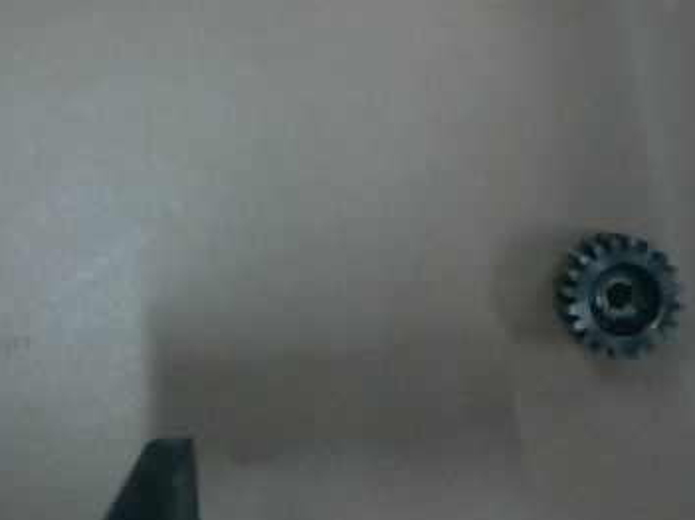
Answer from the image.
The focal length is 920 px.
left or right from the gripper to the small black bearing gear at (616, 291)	Right.
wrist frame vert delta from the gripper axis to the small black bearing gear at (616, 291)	Up by 0.025 m.
